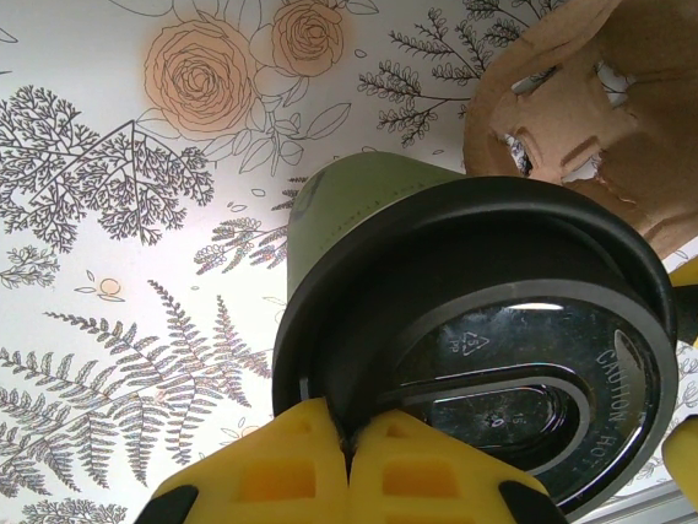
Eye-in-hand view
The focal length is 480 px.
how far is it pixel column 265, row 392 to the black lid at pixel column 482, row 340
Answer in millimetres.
162

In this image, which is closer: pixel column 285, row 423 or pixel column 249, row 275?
pixel column 285, row 423

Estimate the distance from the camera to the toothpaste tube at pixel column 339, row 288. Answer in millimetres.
Toothpaste tube not visible.

